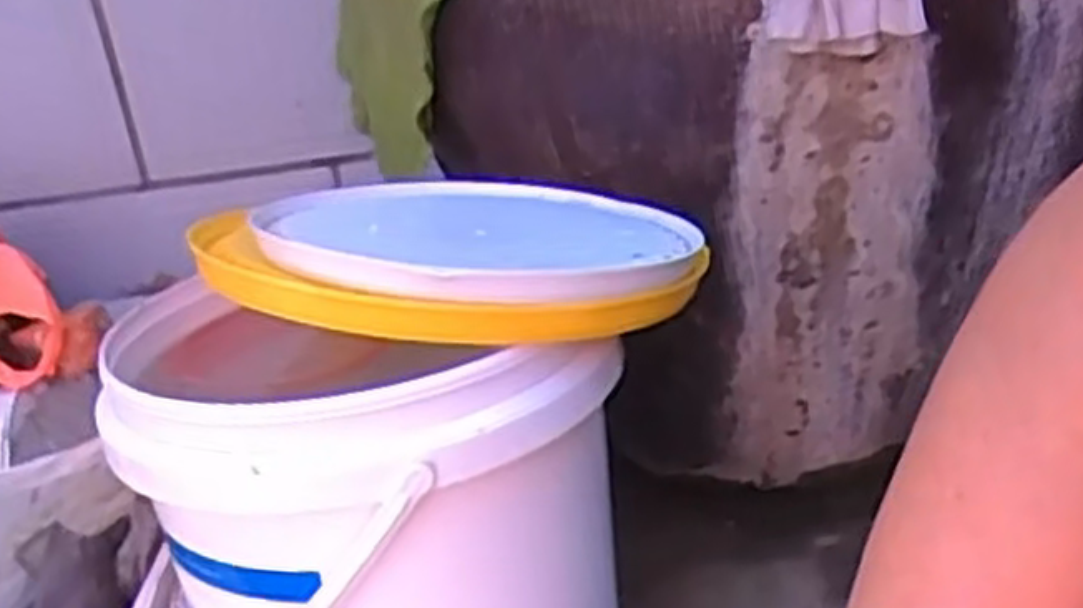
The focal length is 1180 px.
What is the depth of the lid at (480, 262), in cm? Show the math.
Edges: (196, 262), (709, 262)
Physical size ≈ 30.6 cm
Size in the image = 709 - 196 = 513 px
Depth = focal length · physical size / size in the image = 1180 · 30.6 / 513 = 70.4 cm
